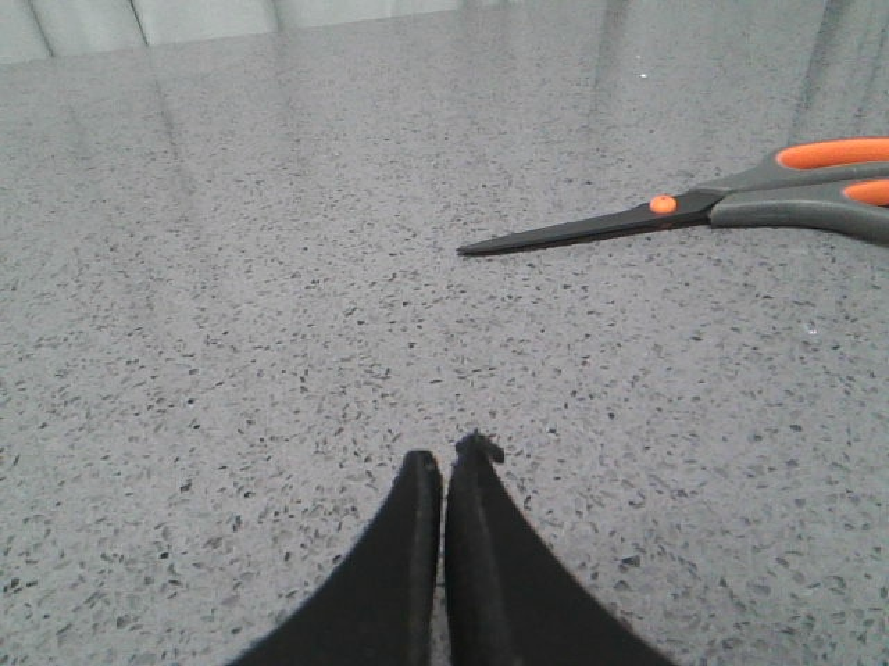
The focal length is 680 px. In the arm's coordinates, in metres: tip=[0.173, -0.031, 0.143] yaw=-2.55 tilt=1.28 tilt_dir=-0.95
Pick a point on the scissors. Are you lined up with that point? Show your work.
Scissors: at (828, 186)
Going straight down, the gripper lands at: (457, 617)
Offset right in the image ≈ 0.144 m
Offset up in the image ≈ 0.162 m
Image right, in the arm's axes = (cos(yaw), sin(yaw)) = (cos(-2.55), sin(-2.55)) = (-0.830, -0.558)
Image up, in the arm's axes = (-sin(yaw), cos(yaw)) = (0.558, -0.830)
Move = offset right × image right + offset up × image up = 0.144 × (-0.830, -0.558) + 0.162 × (0.558, -0.830) = (-0.029, -0.215) m
Goal = tip + move = (0.173, -0.031) + (-0.029, -0.215) = (0.144, -0.246) m
Distance to move = √((-0.029)² + (-0.215)²) = 0.217 m
Lined up (within 0.02 m)? 0.217 ≥ 0.02, so no
